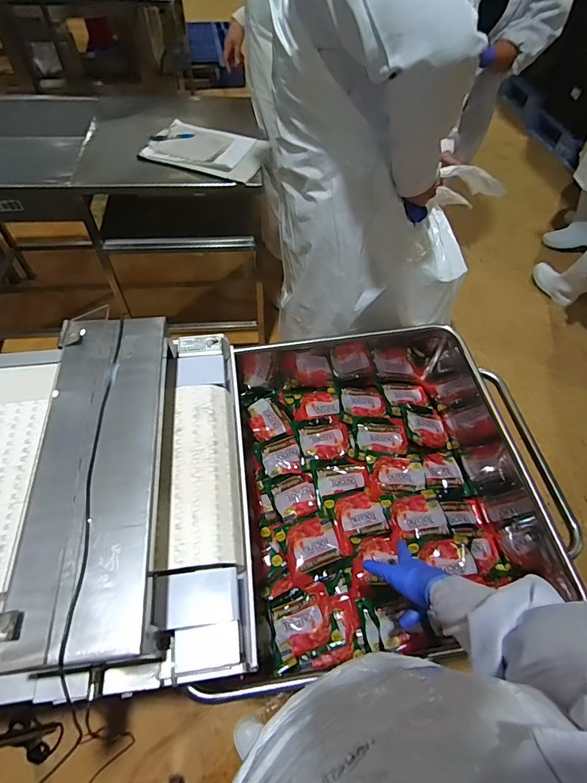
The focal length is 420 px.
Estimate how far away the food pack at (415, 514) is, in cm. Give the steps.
Edges: (390, 521), (444, 513)
Actual span ~ 12.4 cm
Apparent span = sqrt((444 - 390)**2 + (521 - 513)**2) = 55 px
Depth = focal length * actual span / apparent span = 420 * 12.4 / 55 = 94.7 cm
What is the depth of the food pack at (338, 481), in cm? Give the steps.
Edges: (316, 485), (367, 473)
Actual span ~ 12.4 cm
Apparent span = sqrt((367 - 316)**2 + (485 - 473)**2) = 52 px
Depth = focal length * actual span / apparent span = 420 * 12.4 / 52 = 100.2 cm
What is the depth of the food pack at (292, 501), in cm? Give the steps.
Edges: (273, 503), (316, 491)
Actual span ~ 10.3 cm
Apparent span = sqrt((316 - 273)**2 + (503 - 491)**2) = 45 px
Depth = focal length * actual span / apparent span = 420 * 10.3 / 45 = 96.1 cm
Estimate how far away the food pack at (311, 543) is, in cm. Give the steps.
Edges: (286, 559), (340, 543)
Actual span ~ 12.3 cm
Apparent span = sqrt((340 - 286)**2 + (559 - 543)**2) = 56 px
Depth = focal length * actual span / apparent span = 420 * 12.3 / 56 = 92.2 cm
